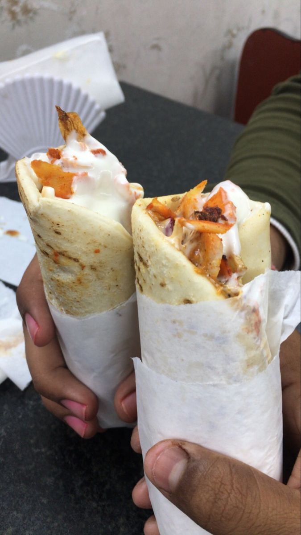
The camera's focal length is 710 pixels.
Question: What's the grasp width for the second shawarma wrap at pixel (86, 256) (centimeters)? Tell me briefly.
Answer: My estimate is 4.4cm.

